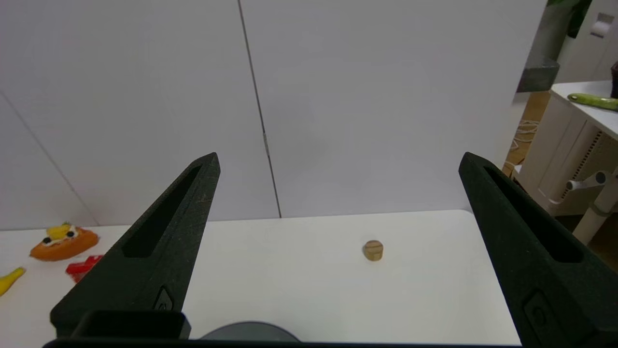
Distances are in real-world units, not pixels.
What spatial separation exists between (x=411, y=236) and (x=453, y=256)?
81 mm

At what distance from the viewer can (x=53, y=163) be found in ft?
1.860

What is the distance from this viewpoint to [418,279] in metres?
0.522

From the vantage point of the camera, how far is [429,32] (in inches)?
16.86

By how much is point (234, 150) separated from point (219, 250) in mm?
199

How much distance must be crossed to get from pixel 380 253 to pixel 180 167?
393 millimetres

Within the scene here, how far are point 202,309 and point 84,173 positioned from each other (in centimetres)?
34.0

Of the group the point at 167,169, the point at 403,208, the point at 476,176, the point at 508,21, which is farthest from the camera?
the point at 403,208

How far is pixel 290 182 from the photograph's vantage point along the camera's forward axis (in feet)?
1.964

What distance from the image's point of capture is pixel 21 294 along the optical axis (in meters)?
0.545

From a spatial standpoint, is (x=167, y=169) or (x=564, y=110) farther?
(x=564, y=110)

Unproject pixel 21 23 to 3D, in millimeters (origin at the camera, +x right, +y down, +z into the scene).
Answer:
(-391, -207, 421)

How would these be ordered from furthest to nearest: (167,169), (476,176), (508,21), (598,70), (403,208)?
(598,70) → (403,208) → (167,169) → (508,21) → (476,176)

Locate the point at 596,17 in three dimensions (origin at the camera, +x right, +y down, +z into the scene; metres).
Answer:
(0.927, -0.521, 1.017)

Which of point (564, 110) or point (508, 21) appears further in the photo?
point (564, 110)

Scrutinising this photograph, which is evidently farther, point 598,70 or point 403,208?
point 598,70

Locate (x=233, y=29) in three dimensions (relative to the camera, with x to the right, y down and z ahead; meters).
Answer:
(-0.106, -0.202, 0.426)

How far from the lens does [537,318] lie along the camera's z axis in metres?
0.078

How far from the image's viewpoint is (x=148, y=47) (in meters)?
0.440

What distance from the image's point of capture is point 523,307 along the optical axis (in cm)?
8.5

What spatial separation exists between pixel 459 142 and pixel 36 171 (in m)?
0.770

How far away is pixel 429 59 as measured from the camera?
17.77 inches

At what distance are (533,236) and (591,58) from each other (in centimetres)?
138.0
